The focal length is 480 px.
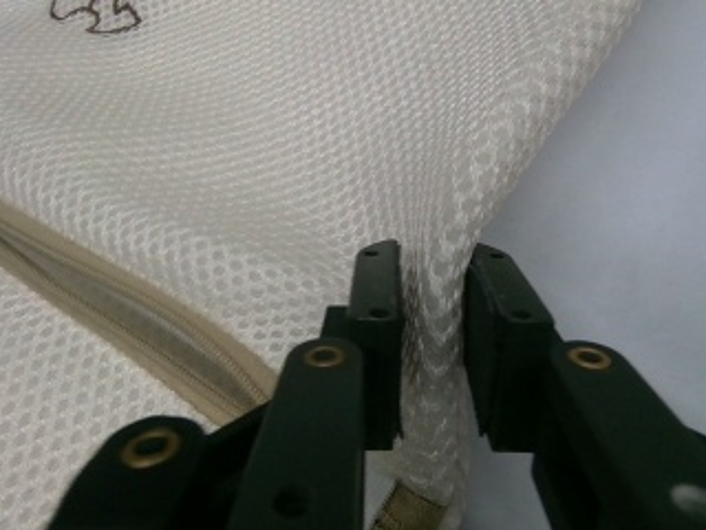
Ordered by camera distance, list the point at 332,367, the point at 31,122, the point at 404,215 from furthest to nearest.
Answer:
the point at 31,122 > the point at 404,215 > the point at 332,367

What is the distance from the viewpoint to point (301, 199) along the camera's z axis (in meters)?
0.128

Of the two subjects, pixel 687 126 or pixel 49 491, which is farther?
pixel 687 126

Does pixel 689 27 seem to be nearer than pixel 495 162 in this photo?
No

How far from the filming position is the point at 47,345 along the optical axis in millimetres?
111

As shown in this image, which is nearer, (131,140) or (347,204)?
(347,204)

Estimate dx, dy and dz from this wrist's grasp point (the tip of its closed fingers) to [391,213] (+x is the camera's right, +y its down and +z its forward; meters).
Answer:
(-0.008, -0.019, 0.004)

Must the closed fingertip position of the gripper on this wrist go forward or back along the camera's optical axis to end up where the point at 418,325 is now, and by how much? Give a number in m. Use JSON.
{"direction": "back", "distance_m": 0.021}

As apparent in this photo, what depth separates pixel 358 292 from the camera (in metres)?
0.084

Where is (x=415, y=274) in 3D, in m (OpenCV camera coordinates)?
(0.013, 0.002, 0.096)

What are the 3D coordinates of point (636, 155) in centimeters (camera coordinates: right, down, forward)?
(8.1, -3.1, 13.2)

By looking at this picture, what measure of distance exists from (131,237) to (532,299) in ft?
0.315

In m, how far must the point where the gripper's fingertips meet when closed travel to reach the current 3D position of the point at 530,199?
0.045

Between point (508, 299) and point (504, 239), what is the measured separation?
0.054 meters

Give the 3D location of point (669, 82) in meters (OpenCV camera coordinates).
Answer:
(0.098, -0.056, 0.140)

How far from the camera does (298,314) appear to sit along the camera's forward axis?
10.4cm

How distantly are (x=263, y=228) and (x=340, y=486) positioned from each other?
0.267 ft

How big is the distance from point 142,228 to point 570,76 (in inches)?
4.16

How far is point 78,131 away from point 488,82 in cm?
12.5

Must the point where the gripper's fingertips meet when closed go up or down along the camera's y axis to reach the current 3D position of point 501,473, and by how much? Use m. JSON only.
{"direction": "down", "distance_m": 0.034}

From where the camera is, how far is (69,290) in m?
0.120

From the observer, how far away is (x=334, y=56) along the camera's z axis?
0.492ft

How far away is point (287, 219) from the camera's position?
0.407 ft

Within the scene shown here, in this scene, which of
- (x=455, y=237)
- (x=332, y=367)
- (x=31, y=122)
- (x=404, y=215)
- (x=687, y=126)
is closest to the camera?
(x=332, y=367)

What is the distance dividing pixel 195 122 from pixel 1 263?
2.55 inches

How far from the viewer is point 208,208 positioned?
0.128 m

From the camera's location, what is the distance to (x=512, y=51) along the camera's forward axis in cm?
12.5
